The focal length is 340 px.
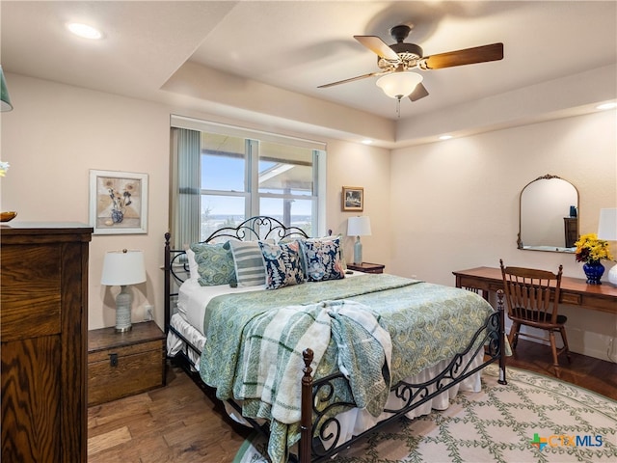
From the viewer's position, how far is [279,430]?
1.58 meters

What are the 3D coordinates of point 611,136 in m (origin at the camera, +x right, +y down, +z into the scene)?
(2.96, -0.93, 3.31)

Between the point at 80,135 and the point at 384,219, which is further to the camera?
the point at 384,219

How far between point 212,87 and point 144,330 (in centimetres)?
227

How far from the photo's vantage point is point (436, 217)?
4777 mm

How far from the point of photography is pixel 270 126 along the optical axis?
13.1ft

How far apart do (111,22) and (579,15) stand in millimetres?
2987

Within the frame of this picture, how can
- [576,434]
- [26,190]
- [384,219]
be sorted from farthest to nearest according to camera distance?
[384,219] > [26,190] > [576,434]

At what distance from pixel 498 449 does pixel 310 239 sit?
2239mm

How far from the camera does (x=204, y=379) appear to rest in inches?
85.0

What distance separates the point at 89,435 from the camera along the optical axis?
210 centimetres

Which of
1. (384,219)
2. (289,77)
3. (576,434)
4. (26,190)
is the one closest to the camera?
(576,434)

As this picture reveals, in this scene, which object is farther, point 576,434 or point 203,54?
point 203,54

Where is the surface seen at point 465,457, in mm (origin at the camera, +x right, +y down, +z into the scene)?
(901, 1301, 1948)

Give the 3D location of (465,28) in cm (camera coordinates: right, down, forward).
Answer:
(114, -148, 247)

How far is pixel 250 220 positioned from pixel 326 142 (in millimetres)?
1542

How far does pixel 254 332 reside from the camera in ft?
6.16

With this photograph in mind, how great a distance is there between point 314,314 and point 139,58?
2.06 metres

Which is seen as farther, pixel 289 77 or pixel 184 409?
pixel 289 77

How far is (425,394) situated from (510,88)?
3.24 metres

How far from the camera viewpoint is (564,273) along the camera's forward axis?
3.65 meters

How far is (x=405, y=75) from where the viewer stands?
93.8 inches

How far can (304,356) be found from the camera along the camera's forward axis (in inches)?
61.1
